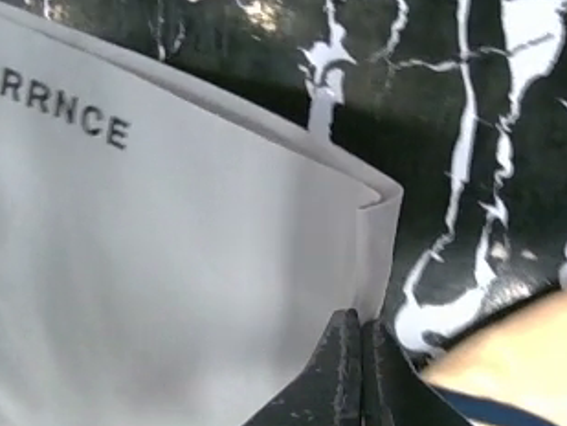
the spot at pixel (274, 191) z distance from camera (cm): 18.5
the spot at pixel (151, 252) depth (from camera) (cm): 20.3
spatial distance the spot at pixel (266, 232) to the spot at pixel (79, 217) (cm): 5.5
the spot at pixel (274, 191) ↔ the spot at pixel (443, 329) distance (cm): 5.6
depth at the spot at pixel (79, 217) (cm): 20.7
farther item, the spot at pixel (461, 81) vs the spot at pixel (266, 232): spot at pixel (266, 232)
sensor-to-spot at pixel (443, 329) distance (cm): 18.3
